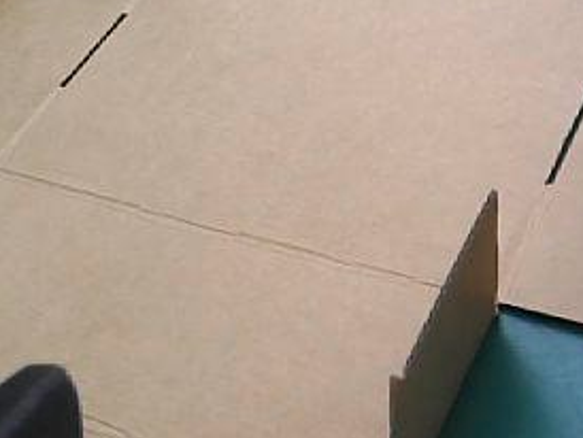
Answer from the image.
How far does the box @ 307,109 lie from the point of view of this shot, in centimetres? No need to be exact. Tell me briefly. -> The box @ 307,109 has a depth from the camera of 49 centimetres.
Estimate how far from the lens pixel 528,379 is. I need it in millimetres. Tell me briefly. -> Pixel 528,379 lies at roughly 371 millimetres from the camera.
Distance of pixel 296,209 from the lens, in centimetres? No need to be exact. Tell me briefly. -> Looking through the camera, pixel 296,209 is about 45 centimetres away.
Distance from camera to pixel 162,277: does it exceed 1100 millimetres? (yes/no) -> no
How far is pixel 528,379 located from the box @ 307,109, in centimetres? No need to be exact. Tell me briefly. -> Taking depth into account, pixel 528,379 and the box @ 307,109 are 18 centimetres apart.
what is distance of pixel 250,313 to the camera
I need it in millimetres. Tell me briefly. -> Pixel 250,313 is at a depth of 427 millimetres.
